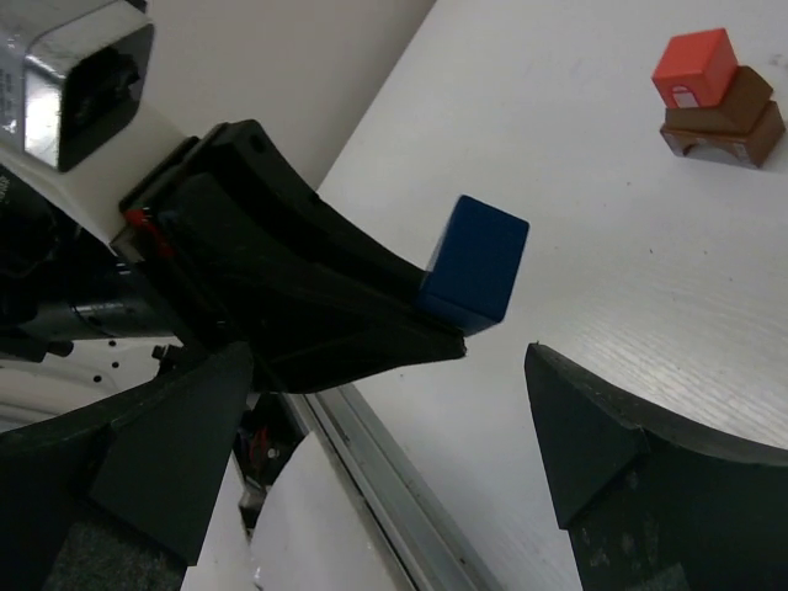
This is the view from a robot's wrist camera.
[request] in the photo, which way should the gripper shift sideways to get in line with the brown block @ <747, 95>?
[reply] right
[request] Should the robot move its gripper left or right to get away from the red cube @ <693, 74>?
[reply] left
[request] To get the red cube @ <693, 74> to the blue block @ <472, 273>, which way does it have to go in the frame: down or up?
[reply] down
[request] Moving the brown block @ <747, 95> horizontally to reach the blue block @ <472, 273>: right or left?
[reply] left
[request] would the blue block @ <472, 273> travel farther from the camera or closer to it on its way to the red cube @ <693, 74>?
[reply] farther
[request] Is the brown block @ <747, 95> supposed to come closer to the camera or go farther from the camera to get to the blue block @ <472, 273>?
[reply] closer
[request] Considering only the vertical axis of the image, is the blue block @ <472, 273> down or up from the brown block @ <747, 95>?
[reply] down
